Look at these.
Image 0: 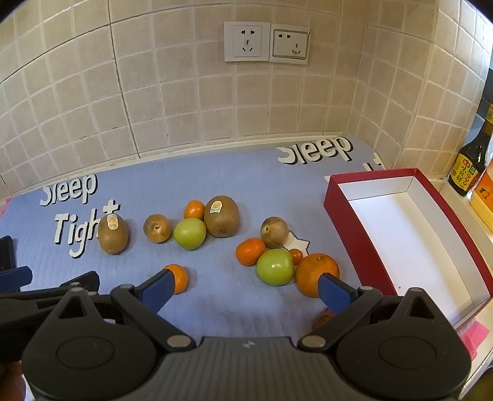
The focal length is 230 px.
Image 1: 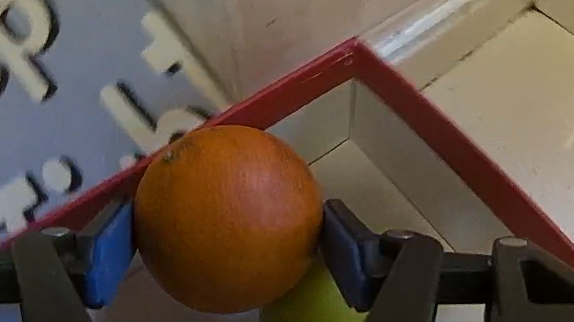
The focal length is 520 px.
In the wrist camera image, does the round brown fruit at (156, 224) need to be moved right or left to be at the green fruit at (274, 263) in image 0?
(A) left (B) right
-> B
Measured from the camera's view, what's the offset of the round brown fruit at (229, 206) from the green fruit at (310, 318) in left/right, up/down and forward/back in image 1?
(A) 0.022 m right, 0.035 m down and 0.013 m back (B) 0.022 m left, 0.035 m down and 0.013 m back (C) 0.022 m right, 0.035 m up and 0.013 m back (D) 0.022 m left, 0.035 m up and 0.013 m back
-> D
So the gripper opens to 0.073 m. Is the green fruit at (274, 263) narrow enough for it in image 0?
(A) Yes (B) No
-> A
